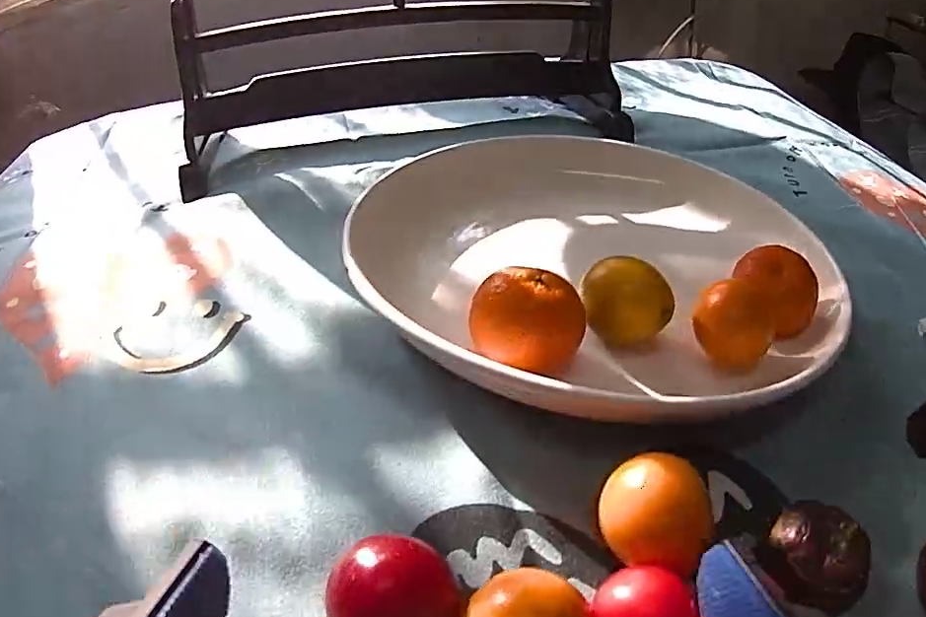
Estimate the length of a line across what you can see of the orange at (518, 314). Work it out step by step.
True span ~ 4.5 cm
Edges: (473, 300), (583, 336)
Span in pixels = sqrt((583 - 473)**2 + (336 - 300)**2) = 116 px
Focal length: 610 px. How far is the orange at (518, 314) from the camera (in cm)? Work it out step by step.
Distance from the camera = focal length * true span / span in pixels = 610 * 4.5 / 116 = 23.7 cm
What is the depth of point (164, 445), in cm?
22.3
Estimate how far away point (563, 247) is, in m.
0.328
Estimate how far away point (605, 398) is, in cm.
19.6
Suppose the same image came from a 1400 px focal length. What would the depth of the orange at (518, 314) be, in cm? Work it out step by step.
Distance from the camera = focal length * true span / span in pixels = 1400 * 4.5 / 116 = 54.3 cm
